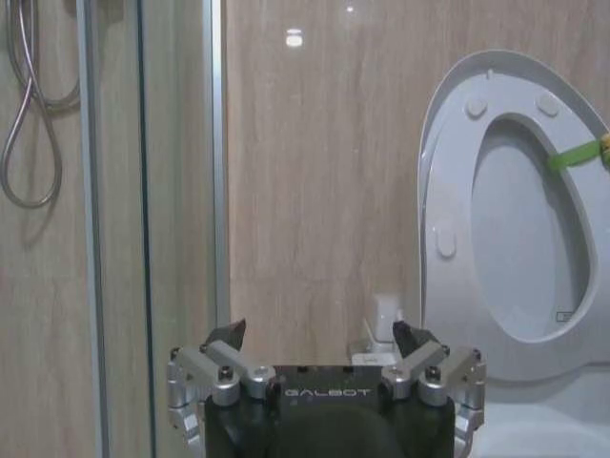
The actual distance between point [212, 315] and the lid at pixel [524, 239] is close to 68.8 cm.
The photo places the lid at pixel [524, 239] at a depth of 58.0 cm.
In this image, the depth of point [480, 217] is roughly 58.2 cm.
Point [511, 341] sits 48.7 cm from the camera.
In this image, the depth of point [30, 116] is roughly 79.9 cm.
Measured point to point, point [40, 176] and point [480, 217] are 104.2 cm apart.
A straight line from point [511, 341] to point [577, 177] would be 25.5 cm long.
